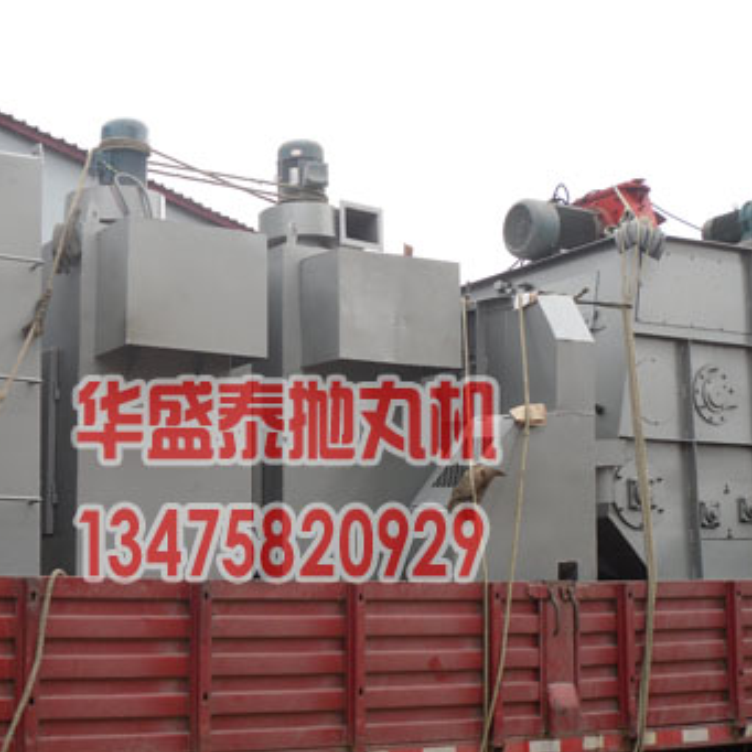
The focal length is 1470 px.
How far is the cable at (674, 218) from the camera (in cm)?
805.0
